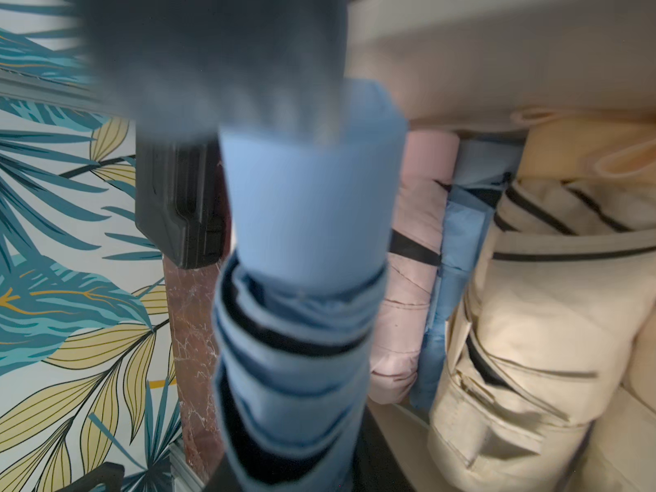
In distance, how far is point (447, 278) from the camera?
0.541ft

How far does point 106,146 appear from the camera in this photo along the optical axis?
0.545 m

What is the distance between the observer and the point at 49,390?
0.470m

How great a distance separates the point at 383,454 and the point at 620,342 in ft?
0.335

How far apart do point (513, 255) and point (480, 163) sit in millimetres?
65

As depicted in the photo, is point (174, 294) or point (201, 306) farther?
point (174, 294)

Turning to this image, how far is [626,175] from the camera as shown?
0.359 ft

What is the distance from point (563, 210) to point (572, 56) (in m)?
0.051

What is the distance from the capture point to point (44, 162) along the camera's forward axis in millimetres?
466

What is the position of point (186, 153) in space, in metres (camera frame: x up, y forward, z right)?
(0.115, 0.353, -0.190)

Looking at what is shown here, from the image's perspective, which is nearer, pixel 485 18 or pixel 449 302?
pixel 485 18

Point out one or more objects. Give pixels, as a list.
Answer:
- light blue folded umbrella [303,212]

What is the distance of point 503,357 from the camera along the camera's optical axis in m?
0.118

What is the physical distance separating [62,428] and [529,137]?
0.781 metres

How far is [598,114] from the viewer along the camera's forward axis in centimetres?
11.5

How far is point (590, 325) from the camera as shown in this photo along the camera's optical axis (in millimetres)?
107

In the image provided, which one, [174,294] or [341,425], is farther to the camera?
[174,294]

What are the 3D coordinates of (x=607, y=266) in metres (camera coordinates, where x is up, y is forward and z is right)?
(-0.006, 0.101, 0.093)
